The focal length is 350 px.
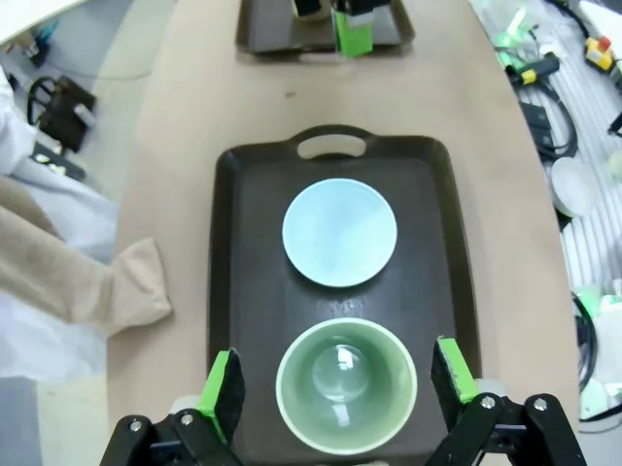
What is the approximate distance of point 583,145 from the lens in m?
0.619

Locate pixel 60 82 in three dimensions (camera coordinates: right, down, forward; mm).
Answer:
(-1445, -957, 1435)

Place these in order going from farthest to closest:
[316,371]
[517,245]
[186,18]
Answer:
[186,18], [517,245], [316,371]

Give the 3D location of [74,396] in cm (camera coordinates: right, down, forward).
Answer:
(-99.0, 59.1, 110.6)

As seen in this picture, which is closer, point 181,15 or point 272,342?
point 272,342

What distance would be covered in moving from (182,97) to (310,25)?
0.809ft

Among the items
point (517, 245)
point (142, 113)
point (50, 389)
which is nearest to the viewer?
point (517, 245)

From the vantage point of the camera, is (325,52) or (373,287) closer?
(373,287)

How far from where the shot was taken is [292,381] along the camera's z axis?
0.238 metres

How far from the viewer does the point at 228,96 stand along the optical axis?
1.545 ft

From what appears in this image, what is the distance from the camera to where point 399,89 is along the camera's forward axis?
1.537 ft

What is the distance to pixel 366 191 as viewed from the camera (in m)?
0.359

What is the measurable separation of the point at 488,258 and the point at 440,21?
1.481 ft

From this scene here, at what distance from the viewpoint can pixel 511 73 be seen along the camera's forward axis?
63.4 cm

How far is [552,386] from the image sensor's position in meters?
0.340

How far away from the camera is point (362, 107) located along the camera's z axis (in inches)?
18.07

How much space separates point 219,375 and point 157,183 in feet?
1.269

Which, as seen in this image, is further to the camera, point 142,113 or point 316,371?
point 142,113

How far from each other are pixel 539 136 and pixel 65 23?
3281 mm

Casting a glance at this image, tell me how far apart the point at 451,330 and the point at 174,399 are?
32.1cm

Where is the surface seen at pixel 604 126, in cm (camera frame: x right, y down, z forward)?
(73.4, -31.9, 63.8)

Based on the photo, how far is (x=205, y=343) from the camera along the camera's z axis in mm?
369

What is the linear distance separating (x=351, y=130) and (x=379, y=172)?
0.063 meters
